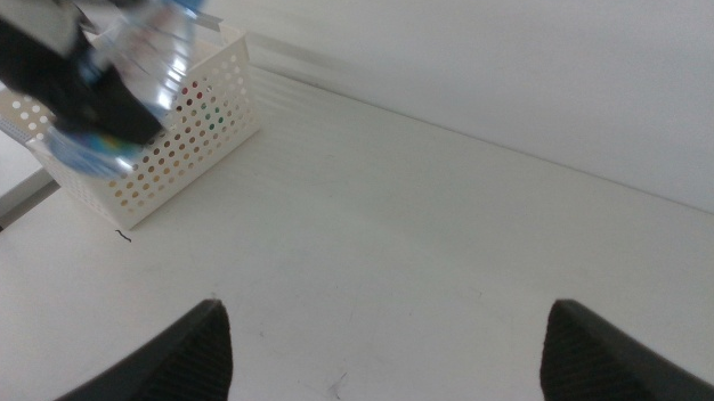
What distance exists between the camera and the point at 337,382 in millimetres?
474

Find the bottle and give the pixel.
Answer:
(148, 59)

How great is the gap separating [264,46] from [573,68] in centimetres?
48.6

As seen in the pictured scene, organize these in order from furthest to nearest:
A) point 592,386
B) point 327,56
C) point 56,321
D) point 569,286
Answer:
point 327,56 → point 56,321 → point 569,286 → point 592,386

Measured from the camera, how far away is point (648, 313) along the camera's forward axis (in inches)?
19.28

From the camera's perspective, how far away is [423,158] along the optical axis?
2.206ft

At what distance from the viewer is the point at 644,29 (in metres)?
0.47

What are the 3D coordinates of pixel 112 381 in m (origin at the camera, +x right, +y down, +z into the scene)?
(-0.038, 0.028, 0.081)

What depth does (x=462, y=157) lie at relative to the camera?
0.67 m

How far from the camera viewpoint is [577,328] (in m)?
0.10

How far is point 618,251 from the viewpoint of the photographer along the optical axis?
544 mm

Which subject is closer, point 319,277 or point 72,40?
point 72,40

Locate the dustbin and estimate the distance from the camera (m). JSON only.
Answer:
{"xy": [194, 140], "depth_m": 0.640}

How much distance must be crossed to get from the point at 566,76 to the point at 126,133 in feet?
1.44

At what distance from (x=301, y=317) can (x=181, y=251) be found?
17.6cm

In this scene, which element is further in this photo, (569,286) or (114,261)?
(114,261)

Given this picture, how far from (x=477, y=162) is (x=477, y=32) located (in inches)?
6.36

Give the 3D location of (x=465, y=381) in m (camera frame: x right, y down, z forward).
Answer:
(0.097, 0.162, 0.462)

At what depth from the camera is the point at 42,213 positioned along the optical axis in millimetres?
667
